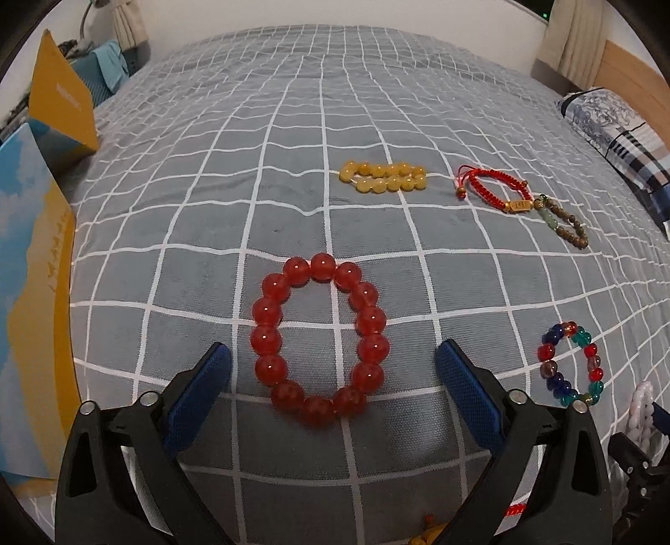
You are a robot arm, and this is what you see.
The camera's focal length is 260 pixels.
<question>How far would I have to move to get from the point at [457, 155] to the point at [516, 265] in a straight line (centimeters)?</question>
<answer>Around 11.8 cm, point to point.</answer>
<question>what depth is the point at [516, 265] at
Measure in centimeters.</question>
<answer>I'd estimate 13.3 cm.</answer>
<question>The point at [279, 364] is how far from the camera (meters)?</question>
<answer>It's 0.100 m away.</answer>
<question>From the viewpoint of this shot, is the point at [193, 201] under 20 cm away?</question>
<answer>Yes.</answer>
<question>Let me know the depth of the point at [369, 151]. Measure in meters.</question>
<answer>Close to 0.184 m.</answer>
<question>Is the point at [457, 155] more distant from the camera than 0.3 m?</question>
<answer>No.</answer>
